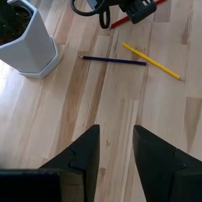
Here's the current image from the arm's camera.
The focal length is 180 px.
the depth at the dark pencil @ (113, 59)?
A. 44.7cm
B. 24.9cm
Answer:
A.
